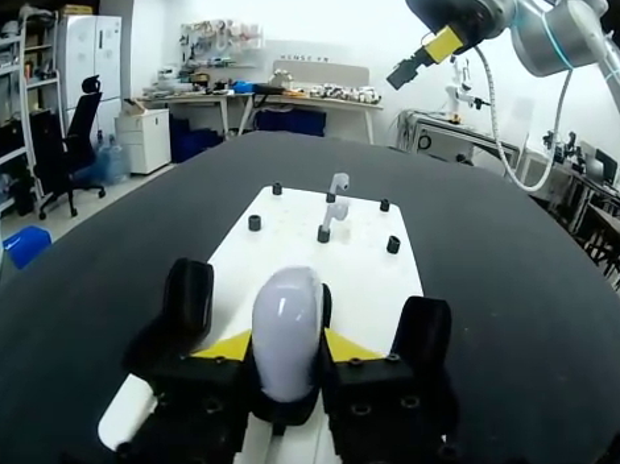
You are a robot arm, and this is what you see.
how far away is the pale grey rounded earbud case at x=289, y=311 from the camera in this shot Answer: roughly 9.3 cm
